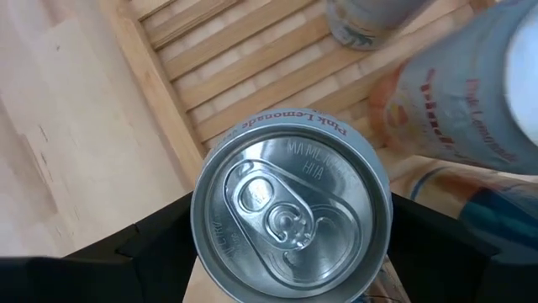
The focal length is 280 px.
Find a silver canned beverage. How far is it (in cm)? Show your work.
Location: (292, 205)
Endpoints: (192, 205), (391, 205)
Apparent size = 391 − 192 = 199 px
Physical size ≈ 5.9 cm
Depth = focal length × physical size ÷ apparent size = 280 × 5.9 ÷ 199 = 8.3 cm
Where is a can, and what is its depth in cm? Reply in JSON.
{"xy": [452, 108], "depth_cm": 10.0}
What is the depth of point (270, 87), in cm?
20.9
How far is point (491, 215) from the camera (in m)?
0.123
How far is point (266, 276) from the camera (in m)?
0.083
